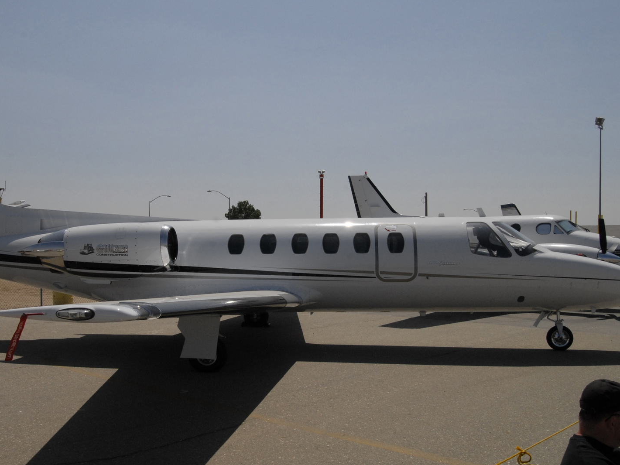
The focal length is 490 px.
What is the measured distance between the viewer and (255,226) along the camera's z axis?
10.2 m

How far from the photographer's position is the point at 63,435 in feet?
17.2

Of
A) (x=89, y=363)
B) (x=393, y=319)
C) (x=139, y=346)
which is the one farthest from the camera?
(x=393, y=319)

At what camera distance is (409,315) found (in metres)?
14.8

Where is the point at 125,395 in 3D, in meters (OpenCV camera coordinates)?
(-2.66, 2.35, 6.75)

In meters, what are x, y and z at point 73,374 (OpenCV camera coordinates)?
(-3.95, 2.37, 7.78)

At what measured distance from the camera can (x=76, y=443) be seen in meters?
5.01

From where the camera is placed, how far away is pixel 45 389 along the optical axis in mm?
6854

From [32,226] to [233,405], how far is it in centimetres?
715

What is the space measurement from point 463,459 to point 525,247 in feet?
19.6

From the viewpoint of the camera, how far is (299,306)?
960 cm

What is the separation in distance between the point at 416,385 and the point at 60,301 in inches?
313

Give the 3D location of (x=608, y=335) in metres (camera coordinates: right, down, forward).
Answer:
(6.68, 2.33, 11.48)

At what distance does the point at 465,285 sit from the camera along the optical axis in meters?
9.57

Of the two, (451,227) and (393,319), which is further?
(393,319)

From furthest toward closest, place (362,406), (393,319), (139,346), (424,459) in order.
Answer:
(393,319)
(139,346)
(362,406)
(424,459)

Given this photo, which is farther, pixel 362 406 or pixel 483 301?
pixel 483 301

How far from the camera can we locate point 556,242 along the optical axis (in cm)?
1695

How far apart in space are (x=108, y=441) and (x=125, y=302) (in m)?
1.86

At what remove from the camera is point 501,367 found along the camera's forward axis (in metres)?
8.36

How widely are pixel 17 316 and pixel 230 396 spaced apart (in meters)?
3.00

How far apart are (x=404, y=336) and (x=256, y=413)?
587 centimetres
